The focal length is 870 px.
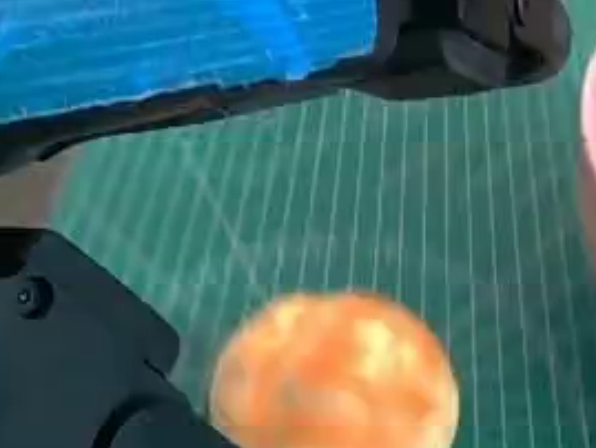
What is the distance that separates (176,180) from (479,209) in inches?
5.15

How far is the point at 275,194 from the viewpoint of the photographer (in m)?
0.37

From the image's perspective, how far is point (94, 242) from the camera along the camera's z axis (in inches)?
14.02

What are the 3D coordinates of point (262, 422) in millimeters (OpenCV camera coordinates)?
(-10, 60, 264)

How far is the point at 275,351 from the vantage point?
0.898ft

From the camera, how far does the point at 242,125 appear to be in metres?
0.40

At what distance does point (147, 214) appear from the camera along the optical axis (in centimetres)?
36.7

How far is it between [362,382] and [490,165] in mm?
160

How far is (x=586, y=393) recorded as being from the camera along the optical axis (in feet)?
1.01

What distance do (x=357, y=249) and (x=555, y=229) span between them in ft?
0.28

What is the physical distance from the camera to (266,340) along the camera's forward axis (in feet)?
0.91

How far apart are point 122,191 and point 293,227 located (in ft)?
0.24

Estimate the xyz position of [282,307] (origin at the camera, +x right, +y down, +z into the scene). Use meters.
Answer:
(-0.005, 0.027, 0.289)

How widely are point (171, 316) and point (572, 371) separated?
151 millimetres

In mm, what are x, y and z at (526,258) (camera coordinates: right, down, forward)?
(94, 14, 350)

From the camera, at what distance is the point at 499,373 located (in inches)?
12.36

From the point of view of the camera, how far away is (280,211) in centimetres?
36.7

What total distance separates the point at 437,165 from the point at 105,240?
0.480 ft
